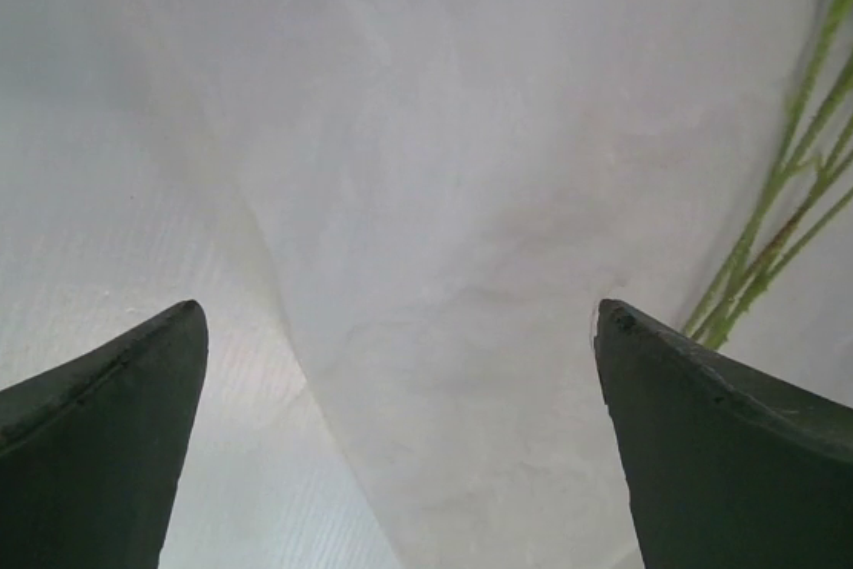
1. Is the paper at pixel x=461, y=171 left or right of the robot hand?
right
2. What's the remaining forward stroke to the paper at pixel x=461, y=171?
about 3.8 inches
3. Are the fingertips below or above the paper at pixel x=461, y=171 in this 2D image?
below
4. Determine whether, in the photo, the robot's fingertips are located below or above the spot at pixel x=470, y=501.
above
